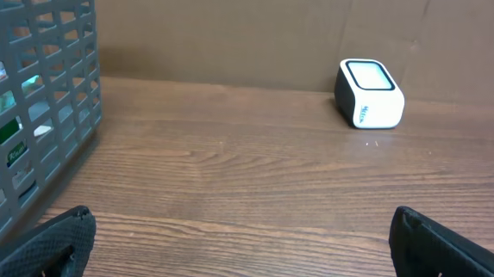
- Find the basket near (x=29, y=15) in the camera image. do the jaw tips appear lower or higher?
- lower
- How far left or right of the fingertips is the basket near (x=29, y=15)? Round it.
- left 17 centimeters
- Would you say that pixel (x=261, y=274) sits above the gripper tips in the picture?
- no
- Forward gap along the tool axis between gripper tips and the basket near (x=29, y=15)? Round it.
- about 17 centimeters
